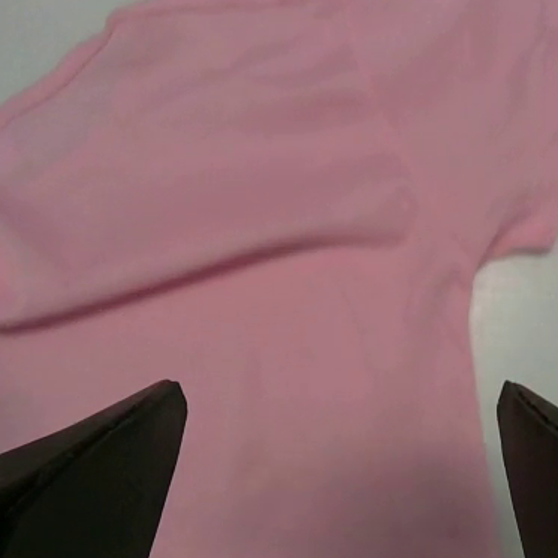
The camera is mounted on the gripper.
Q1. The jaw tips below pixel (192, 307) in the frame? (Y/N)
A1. Y.

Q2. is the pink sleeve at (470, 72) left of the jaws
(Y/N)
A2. N

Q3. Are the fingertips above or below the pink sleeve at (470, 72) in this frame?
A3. In the frame, the fingertips are below the pink sleeve at (470, 72).

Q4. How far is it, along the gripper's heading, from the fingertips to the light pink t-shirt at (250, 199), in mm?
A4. 179 mm ahead.

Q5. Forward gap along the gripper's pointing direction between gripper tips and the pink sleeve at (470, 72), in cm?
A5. 22.9 cm ahead.

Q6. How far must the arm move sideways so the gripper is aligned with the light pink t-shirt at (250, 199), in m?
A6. 0.058 m left.

